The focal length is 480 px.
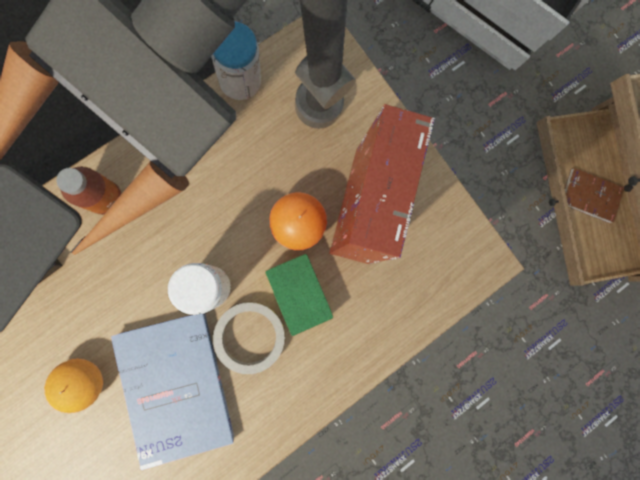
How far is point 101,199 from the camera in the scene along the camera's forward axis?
63.3cm

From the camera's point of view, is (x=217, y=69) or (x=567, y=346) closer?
(x=217, y=69)

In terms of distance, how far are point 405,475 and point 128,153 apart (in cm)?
138.2

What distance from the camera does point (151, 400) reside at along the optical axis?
66.0cm

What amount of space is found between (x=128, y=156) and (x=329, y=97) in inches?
12.36

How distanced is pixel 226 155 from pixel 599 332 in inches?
61.07

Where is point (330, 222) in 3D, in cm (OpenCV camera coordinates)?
(1.6, -2.6, 72.8)

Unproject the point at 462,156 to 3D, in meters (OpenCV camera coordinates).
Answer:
(0.503, -0.295, 1.702)

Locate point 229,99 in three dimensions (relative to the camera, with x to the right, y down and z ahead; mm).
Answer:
(-137, -213, 730)

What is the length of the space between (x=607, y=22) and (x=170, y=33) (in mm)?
2020

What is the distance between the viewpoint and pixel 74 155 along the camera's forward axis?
143.8 cm

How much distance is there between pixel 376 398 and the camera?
160.2cm

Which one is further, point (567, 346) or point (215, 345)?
point (567, 346)

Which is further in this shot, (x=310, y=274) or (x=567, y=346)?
(x=567, y=346)

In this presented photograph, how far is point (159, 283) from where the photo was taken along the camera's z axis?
2.288 feet

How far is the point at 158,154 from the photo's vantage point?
340 mm

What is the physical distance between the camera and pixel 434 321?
73.0 centimetres

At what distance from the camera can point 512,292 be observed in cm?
167.7

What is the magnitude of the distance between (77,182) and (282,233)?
0.855 feet

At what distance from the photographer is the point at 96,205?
63.7 centimetres

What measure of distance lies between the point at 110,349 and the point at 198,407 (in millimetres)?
151
